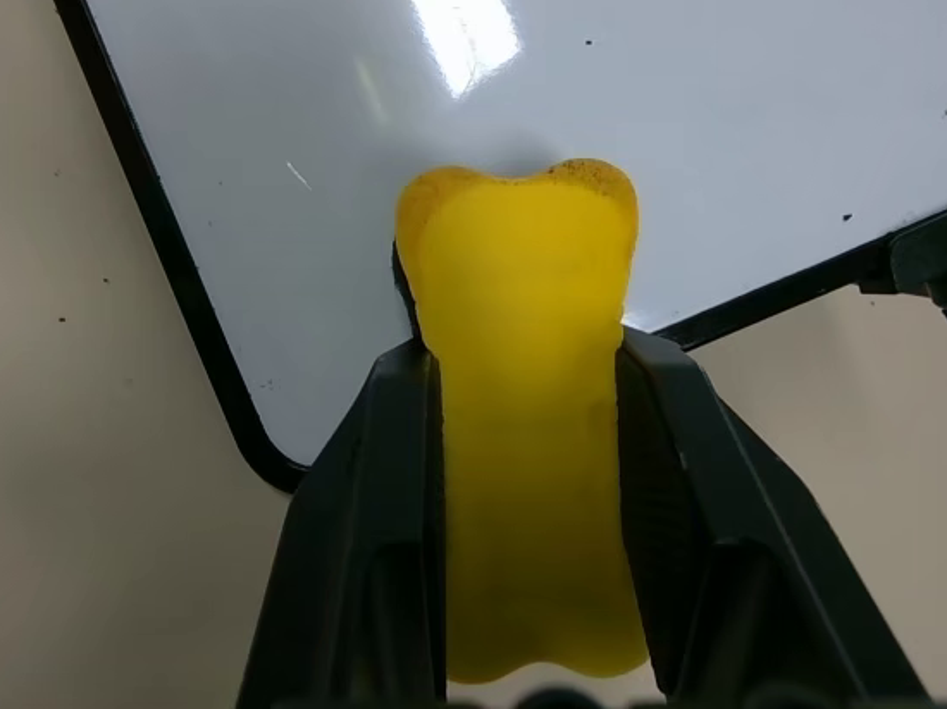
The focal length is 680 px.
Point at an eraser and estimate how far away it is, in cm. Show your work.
Pixel: (519, 384)
Edge pixels: (514, 177), (539, 659)
Size in the image = √((539 − 514)² + (659 − 177)²) = 483 px
True size ≈ 6.0 cm
Depth = focal length × true size ÷ size in the image = 680 × 6.0 ÷ 483 = 8.4 cm
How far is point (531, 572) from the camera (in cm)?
8.2
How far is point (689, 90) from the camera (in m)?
0.107
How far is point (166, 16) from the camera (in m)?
0.100
